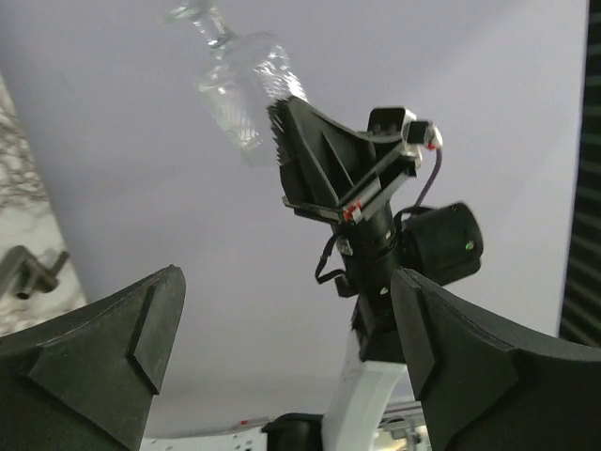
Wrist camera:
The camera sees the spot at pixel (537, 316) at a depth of 0.773 m.
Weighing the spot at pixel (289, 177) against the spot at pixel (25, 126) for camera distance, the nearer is the spot at pixel (289, 177).
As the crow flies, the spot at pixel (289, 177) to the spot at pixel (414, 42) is 0.468 m.
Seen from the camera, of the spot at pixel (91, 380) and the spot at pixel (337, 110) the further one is the spot at pixel (337, 110).
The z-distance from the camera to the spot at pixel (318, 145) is 0.265 m.
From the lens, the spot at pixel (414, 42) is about 0.605 m away.
